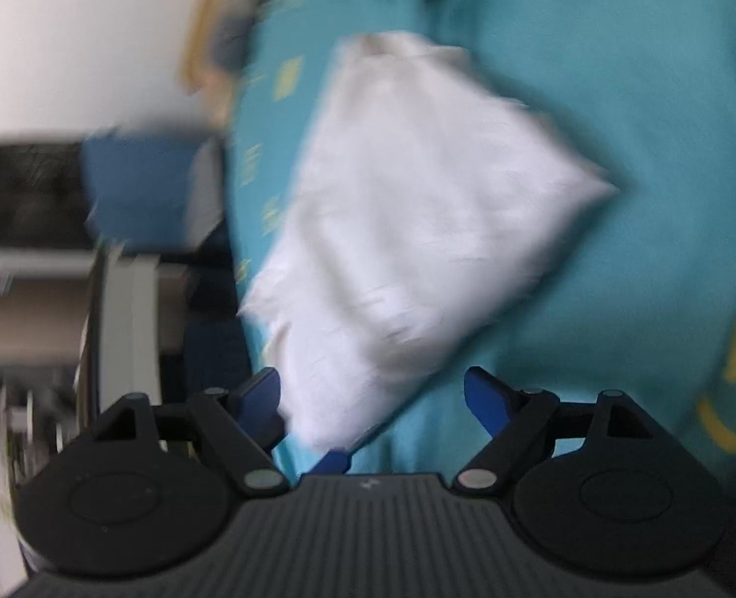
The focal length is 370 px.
Tell me: point 442,18 or point 197,290, which is nearer the camera?
point 442,18
Let me know the depth of point 149,348. (Unit: meters)
0.812 metres
Work out how far point 330,35 is from the camera's viewpoint. (Unit: meters)
0.383 metres
